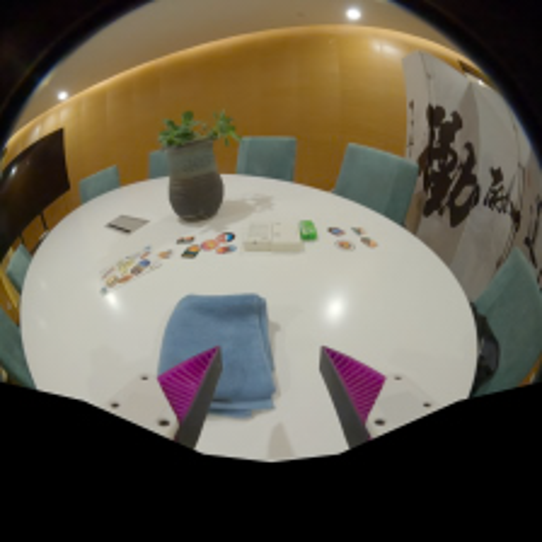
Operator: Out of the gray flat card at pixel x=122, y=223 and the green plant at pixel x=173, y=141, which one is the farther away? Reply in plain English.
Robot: The more distant is the gray flat card.
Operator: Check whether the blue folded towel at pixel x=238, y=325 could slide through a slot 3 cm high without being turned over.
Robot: No.
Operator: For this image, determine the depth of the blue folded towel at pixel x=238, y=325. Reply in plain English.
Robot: Its depth is about 34.1 cm.
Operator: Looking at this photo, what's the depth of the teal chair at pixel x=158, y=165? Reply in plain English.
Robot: About 158.7 cm.
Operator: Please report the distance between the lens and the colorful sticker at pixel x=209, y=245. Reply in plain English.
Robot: The colorful sticker at pixel x=209, y=245 sits about 58.6 cm away.
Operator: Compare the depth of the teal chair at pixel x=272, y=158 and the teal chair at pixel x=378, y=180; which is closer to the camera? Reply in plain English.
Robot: The teal chair at pixel x=378, y=180 is the nearer one.
